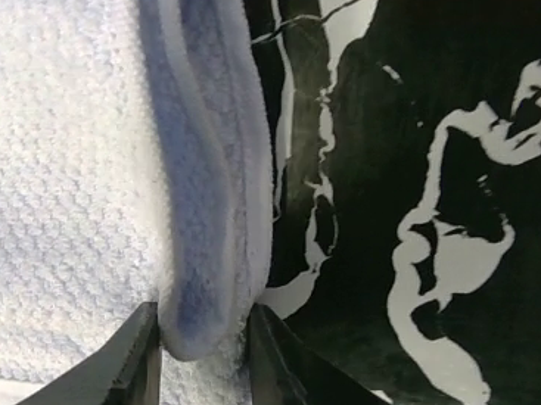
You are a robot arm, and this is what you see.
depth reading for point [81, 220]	0.137 meters
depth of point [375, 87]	0.127 meters
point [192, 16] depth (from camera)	0.122 meters
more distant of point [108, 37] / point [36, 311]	point [36, 311]
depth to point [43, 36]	0.126 meters
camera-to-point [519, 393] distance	0.135 meters
